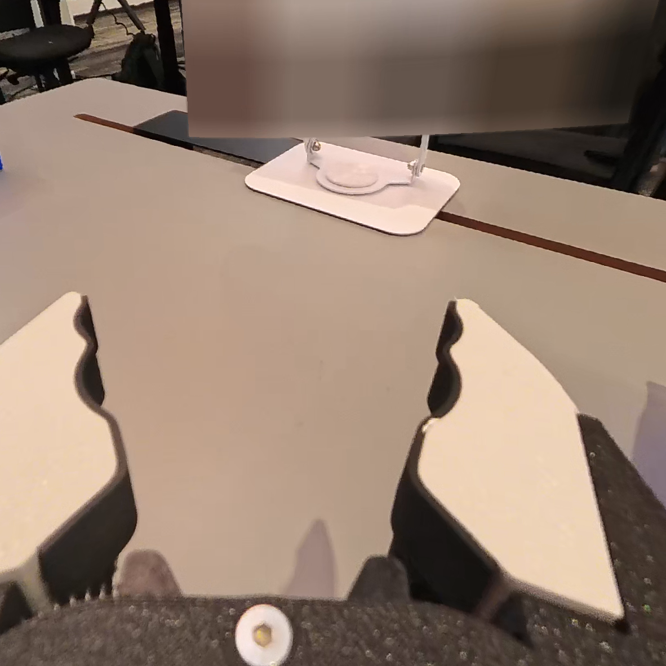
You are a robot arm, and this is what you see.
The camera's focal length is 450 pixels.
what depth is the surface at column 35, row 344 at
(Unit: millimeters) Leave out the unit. 90
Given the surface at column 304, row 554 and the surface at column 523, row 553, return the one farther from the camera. surface at column 304, row 554
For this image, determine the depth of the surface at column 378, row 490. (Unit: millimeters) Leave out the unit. 274
